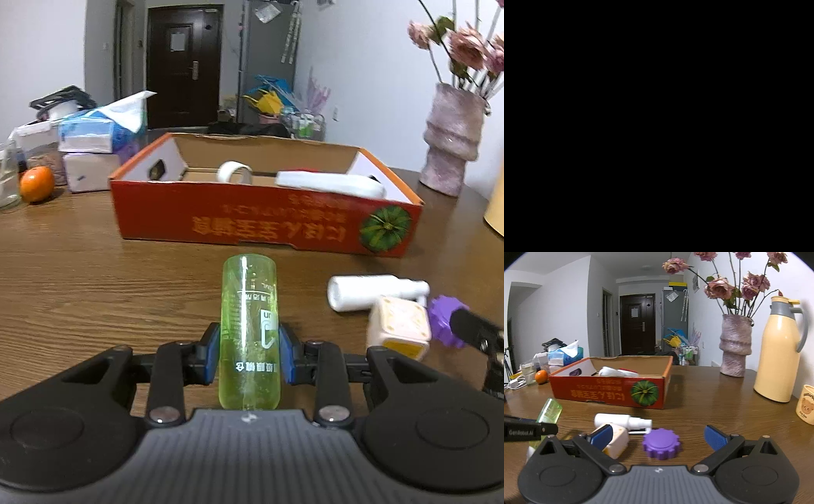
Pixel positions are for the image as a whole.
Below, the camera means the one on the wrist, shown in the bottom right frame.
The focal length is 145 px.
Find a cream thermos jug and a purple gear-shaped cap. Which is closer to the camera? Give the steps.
Cream thermos jug: at (779, 357), depth ≈ 28.2 cm
Purple gear-shaped cap: at (661, 444), depth ≈ 19.1 cm
Depths: 19.1 < 28.2
Closer: purple gear-shaped cap
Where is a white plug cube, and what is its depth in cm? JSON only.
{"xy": [617, 441], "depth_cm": 17.9}
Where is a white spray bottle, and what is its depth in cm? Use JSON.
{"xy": [622, 421], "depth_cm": 22.3}
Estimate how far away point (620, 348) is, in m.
4.611
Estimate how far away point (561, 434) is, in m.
0.216
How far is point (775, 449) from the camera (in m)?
0.061
